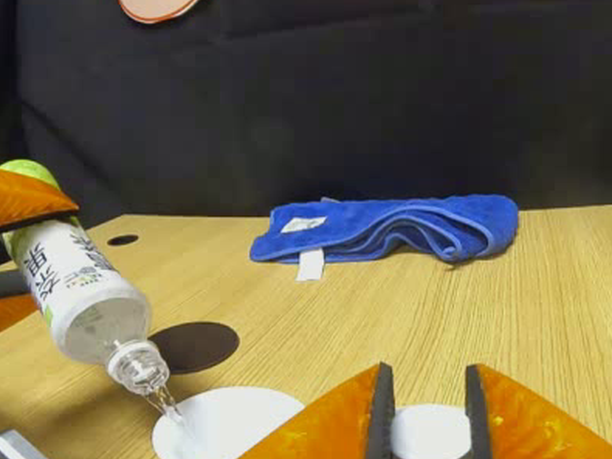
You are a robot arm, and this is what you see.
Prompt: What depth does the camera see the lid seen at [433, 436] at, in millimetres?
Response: It's roughly 118 mm from the lens.

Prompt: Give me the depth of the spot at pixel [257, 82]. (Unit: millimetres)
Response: Roughly 710 mm from the viewpoint.

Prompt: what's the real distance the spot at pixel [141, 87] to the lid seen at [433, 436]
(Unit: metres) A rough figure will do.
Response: roughly 0.84 m

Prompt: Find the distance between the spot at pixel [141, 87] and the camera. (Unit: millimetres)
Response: It's about 817 mm away.

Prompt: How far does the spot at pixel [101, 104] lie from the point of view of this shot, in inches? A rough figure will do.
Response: Approximately 34 in.

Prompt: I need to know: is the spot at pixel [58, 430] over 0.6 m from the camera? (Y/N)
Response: N

